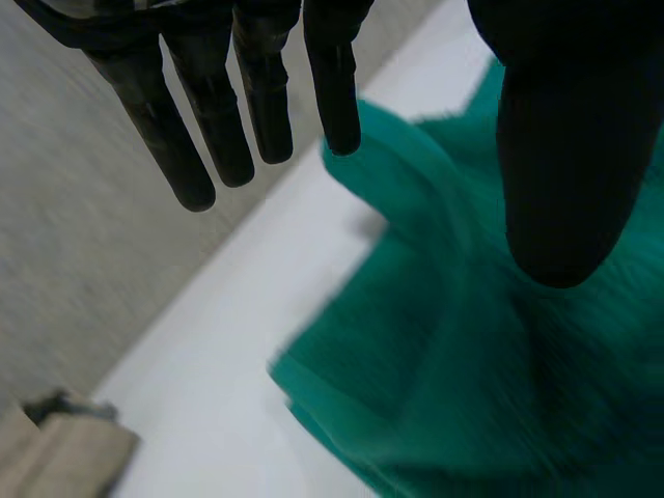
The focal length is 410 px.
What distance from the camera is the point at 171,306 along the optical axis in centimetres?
58.8

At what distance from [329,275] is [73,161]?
1.442 feet

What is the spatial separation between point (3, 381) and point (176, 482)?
0.423 meters

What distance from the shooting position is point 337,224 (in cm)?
35.1

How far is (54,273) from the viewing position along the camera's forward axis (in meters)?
0.531

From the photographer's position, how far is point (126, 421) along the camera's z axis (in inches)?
14.66

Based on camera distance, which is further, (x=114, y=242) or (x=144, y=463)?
(x=114, y=242)

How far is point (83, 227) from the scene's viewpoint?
0.544m

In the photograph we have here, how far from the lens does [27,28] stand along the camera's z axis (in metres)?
0.504

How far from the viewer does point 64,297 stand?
1.767 ft

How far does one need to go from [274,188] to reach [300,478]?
53.6cm

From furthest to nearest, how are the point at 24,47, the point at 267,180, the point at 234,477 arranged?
the point at 267,180
the point at 24,47
the point at 234,477

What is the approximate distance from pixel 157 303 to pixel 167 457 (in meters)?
0.360

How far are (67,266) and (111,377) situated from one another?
0.531 ft

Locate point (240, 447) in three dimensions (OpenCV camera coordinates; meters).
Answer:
(-0.051, 0.108, 0.224)

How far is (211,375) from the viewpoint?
31.4cm

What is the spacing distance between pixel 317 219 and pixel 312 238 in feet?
0.111

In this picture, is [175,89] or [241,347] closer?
[241,347]

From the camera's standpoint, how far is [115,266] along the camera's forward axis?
56.5cm

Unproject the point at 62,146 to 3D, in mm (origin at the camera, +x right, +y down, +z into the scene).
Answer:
(-353, -138, 528)

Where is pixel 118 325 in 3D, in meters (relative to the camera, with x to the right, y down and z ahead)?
(-0.302, 0.103, 0.572)

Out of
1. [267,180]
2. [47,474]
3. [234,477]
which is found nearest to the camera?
[234,477]

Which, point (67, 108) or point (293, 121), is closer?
point (67, 108)
